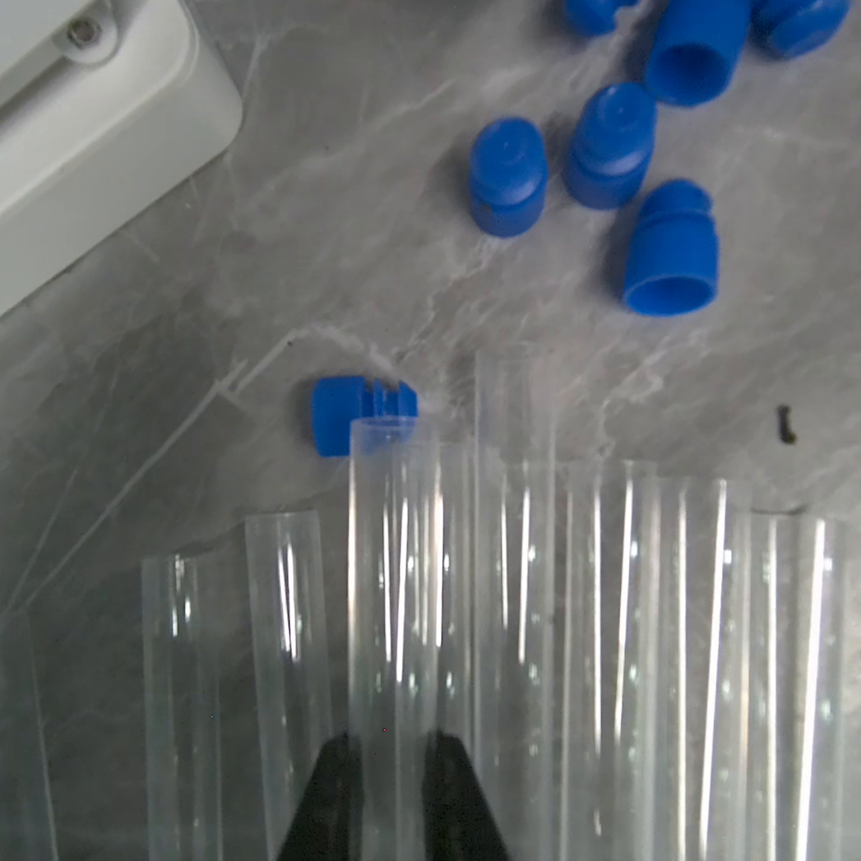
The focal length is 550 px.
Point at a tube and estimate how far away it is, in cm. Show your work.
Position in the image: (283, 537)
Edge pixels: (255, 691), (330, 686)
Size in pixels = sqrt((330 - 255)^2 + (691 - 686)^2) = 75 px
True size ≈ 1.7 cm
Depth = focal length * true size / size in pixels = 550 * 1.7 / 75 = 12.5 cm
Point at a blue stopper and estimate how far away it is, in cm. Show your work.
Position in the image: (612, 143)
Edge pixels: (573, 134), (651, 156)
Size in pixels = sqrt((651 - 573)^2 + (156 - 134)^2) = 81 px
True size ≈ 1.4 cm
Depth = focal length * true size / size in pixels = 550 * 1.4 / 81 = 9.5 cm
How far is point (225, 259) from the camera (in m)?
0.13
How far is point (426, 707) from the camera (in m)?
0.11
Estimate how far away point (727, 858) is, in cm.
10.2
